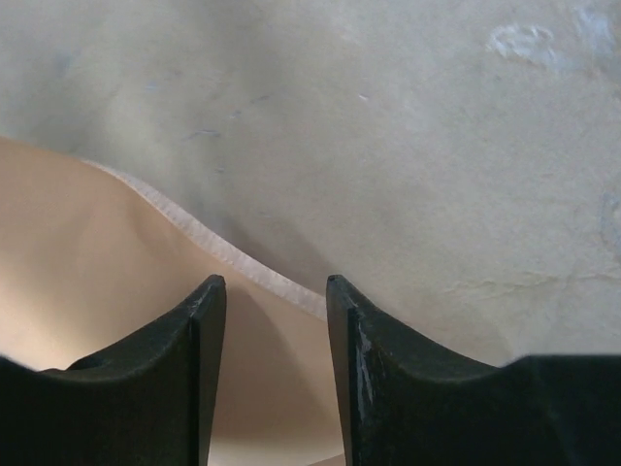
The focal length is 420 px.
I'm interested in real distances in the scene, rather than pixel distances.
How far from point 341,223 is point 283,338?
7.9 cm

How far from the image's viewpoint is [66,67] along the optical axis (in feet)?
0.904

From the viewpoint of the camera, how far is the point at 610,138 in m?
0.160

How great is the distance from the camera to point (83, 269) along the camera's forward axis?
0.120m

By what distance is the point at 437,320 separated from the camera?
0.192 metres

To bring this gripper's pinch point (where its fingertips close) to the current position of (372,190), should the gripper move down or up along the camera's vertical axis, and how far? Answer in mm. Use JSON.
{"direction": "up", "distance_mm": 37}

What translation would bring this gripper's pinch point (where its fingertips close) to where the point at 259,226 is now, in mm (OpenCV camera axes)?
(-15, -21, 76)

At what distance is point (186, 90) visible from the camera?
236 millimetres

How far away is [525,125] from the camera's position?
17.0 cm

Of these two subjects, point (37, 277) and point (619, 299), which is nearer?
point (37, 277)

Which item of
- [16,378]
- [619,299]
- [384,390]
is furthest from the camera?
[619,299]

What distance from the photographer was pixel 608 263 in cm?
16.4

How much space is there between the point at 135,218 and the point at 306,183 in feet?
0.317

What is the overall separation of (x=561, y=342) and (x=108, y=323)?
0.169 metres

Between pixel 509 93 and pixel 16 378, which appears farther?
pixel 509 93

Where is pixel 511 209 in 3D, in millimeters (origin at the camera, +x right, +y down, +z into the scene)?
(81, -10, 176)

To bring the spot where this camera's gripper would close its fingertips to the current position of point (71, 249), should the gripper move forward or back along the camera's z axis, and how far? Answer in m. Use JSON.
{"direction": "back", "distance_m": 0.029}

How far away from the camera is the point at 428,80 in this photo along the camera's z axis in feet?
0.601

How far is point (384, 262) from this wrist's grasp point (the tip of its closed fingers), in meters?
0.069

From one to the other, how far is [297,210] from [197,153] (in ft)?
0.230

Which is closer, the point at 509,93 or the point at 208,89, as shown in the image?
the point at 509,93

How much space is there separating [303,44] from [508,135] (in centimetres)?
10.2

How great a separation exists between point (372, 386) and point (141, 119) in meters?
0.229

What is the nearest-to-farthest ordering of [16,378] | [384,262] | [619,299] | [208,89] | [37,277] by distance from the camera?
[16,378] → [37,277] → [619,299] → [384,262] → [208,89]

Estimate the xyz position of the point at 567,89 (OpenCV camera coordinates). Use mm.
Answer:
(95, -53, 164)

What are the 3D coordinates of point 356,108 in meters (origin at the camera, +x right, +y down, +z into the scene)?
(0.021, -0.057, 0.197)

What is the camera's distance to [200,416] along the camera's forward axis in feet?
0.321
